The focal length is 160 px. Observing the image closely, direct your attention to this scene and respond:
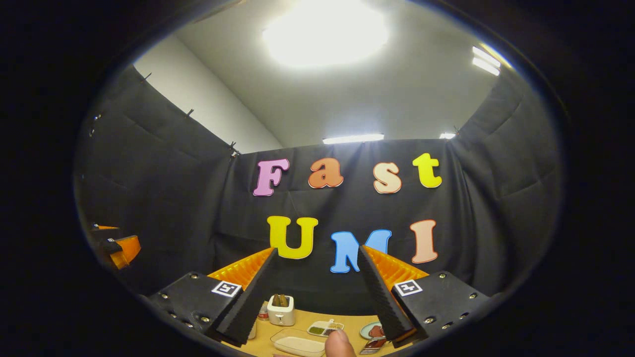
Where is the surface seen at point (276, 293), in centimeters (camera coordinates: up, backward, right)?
(-77.6, -72.8, -26.0)

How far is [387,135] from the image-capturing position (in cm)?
263.7

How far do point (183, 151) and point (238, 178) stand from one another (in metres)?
0.501

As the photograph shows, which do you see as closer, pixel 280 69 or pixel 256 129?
pixel 280 69

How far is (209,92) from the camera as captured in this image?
1465mm

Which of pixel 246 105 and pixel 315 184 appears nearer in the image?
pixel 315 184

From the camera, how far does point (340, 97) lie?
6.538 feet

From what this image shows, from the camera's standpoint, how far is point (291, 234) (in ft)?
2.888

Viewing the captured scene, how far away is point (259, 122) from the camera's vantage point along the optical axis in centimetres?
257.6

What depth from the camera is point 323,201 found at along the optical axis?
945 millimetres

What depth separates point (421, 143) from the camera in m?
1.018

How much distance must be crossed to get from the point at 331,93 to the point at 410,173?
1.741 meters

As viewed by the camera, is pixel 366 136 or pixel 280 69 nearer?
pixel 280 69

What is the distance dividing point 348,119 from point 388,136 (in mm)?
872

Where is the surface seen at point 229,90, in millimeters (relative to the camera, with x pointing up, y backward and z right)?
(1627, -1803, -1391)

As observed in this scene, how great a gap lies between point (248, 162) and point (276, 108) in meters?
1.665

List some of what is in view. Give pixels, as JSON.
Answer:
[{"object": "white chopstick holder", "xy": [281, 310]}, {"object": "divided dish", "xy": [324, 327]}]

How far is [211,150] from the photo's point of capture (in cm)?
100.0
